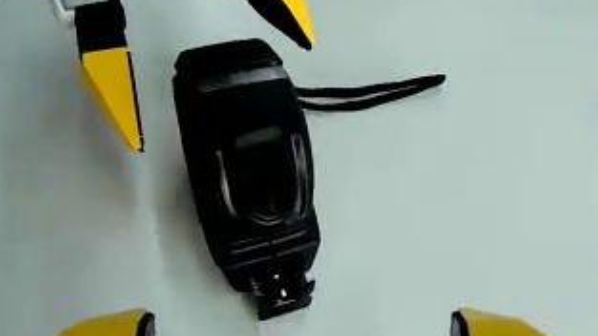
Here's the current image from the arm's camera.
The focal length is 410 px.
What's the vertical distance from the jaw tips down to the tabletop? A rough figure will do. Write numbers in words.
Four centimetres.
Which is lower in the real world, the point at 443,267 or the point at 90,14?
The point at 443,267.
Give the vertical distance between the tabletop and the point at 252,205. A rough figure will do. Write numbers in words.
Five centimetres.
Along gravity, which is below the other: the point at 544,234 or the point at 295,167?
The point at 544,234.
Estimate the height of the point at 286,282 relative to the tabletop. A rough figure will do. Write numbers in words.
Two centimetres.
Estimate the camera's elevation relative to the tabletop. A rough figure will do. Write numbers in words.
Seventeen centimetres.
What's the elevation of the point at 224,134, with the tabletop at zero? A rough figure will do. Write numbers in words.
Seven centimetres.
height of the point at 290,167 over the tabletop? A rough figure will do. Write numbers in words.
Six centimetres.
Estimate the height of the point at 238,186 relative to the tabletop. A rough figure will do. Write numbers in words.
Six centimetres.
